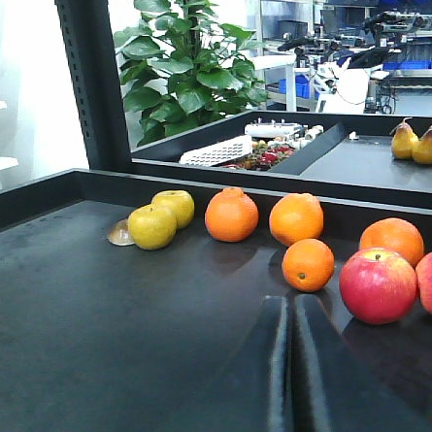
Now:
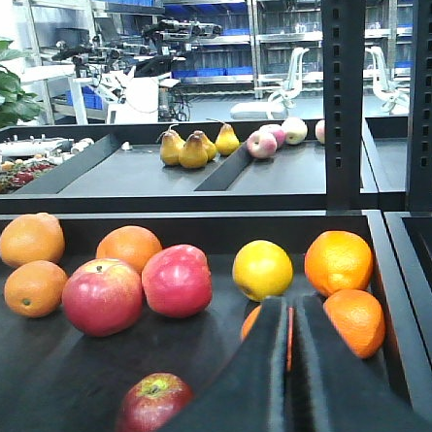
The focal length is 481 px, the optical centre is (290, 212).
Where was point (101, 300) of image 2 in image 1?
[382, 289]
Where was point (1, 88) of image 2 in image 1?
[239, 75]
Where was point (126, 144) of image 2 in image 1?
[353, 133]
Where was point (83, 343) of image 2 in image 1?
[353, 326]
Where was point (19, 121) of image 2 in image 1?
[248, 105]
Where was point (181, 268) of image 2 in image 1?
out of view
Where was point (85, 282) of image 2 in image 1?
[368, 269]
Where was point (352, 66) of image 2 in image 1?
out of view
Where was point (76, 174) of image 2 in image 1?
[312, 159]
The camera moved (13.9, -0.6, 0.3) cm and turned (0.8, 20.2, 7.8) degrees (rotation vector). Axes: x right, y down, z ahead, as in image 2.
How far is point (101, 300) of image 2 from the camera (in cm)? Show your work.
Match in image 1: (382, 289)
Lens distortion: small
With the camera's turn undone = (382, 289) rotated by (-0.8, -20.2, -7.8) degrees = (221, 294)
Shift in x = 221 - 101 = 120 px
Pixels from centre = 221 - 290 = -69 px
Depth = (focal length * move right - pixels from centre * move ahead) / shift = (481 * 13.9 - (-69) * 0.3) / 120 = (6685.9 - (-20.7)) / 120 = 6706.6 / 120 = 55.9 cm
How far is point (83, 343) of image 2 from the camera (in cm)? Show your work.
Match in image 1: (353, 326)
Lens distortion: small
With the camera's turn undone = (353, 326) rotated by (-0.8, -20.2, -7.8) degrees = (198, 336)
Shift in x = 198 - 83 = 115 px
Pixels from centre = 198 - 290 = -92 px
Depth = (focal length * move right - pixels from centre * move ahead) / shift = (481 * 13.9 - (-92) * 0.3) / 115 = (6685.9 - (-27.6)) / 115 = 6713.5 / 115 = 58.4 cm
